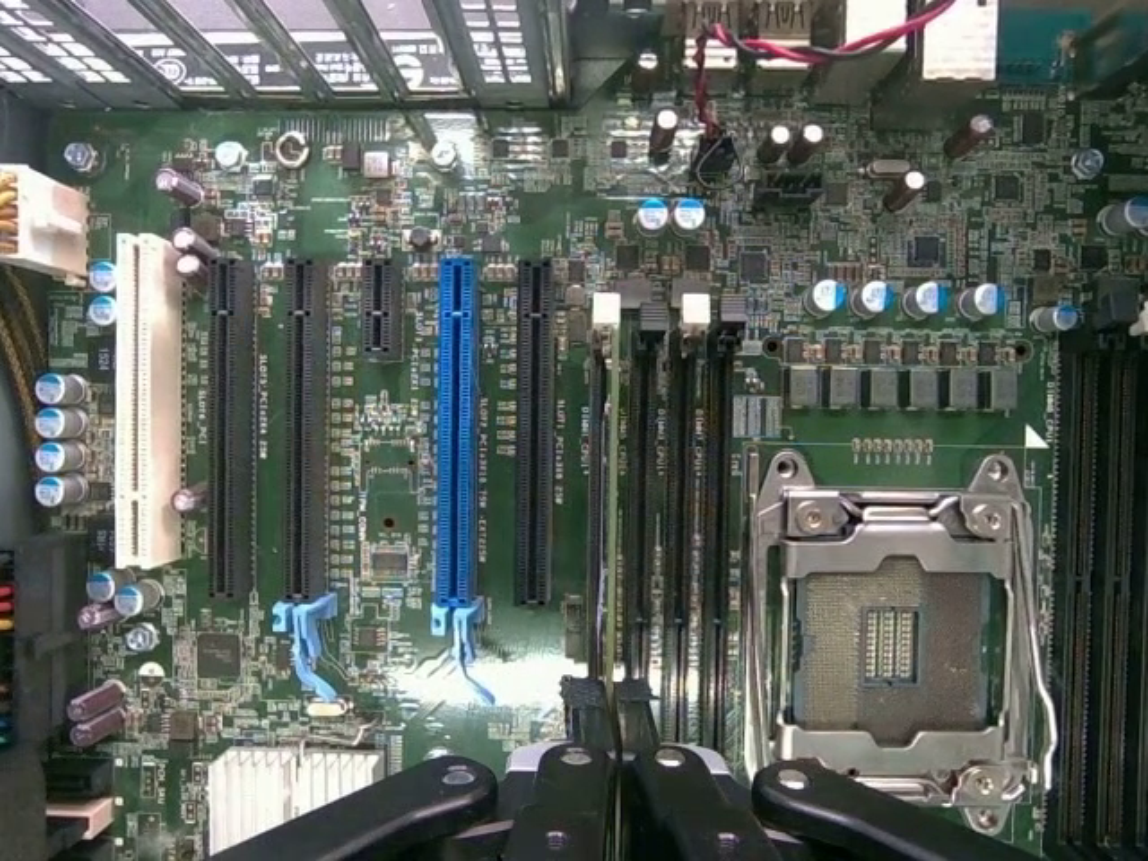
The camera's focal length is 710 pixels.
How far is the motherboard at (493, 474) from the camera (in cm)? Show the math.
Physical span ≈ 26.5 cm
Opposite edges: (84, 479), (1054, 469)
Span in the image = sqrt((1054 - 84)^2 + (479 - 469)^2) = 970 px
Distance from the camera = focal length * physical span / span in the image = 710 * 26.5 / 970 = 19.4 cm
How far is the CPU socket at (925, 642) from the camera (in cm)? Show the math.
Physical span ≈ 7.8 cm
Opposite edges: (748, 638), (1042, 645)
Span in the image = sqrt((1042 - 748)^2 + (645 - 638)^2) = 294 px
Distance from the camera = focal length * physical span / span in the image = 710 * 7.8 / 294 = 18.8 cm
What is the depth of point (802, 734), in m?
0.19
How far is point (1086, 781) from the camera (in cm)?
18.8
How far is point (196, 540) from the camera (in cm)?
19.4
